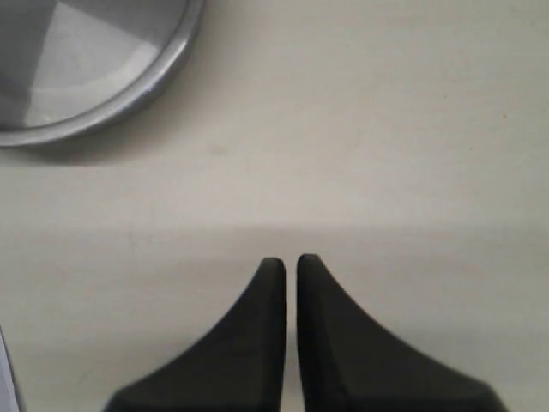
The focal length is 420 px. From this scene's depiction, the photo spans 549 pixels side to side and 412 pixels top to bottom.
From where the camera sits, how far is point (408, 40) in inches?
9.23

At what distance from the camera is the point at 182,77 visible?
0.23 m

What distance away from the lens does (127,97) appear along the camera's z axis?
18.6cm

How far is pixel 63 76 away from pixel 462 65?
0.22m

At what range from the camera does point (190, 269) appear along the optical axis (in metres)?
0.22

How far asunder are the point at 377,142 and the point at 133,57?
0.14 meters

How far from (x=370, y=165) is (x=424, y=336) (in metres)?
0.09

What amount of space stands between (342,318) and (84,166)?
0.19 metres

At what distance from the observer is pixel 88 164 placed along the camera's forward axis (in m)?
0.23

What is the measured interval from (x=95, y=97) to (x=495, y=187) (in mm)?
219

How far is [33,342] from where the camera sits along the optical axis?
21.9 cm

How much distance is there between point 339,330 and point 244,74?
182mm

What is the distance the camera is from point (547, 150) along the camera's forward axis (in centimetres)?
22.9

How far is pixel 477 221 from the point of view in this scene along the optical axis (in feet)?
0.74

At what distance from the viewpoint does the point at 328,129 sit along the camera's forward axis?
0.754 ft

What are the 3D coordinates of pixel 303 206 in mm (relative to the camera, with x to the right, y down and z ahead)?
(16, 9, 226)

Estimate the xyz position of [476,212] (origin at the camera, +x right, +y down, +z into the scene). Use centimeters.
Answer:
(10.8, 1.2, 22.6)

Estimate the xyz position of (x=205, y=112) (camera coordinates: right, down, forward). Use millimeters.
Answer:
(-37, -42, 230)
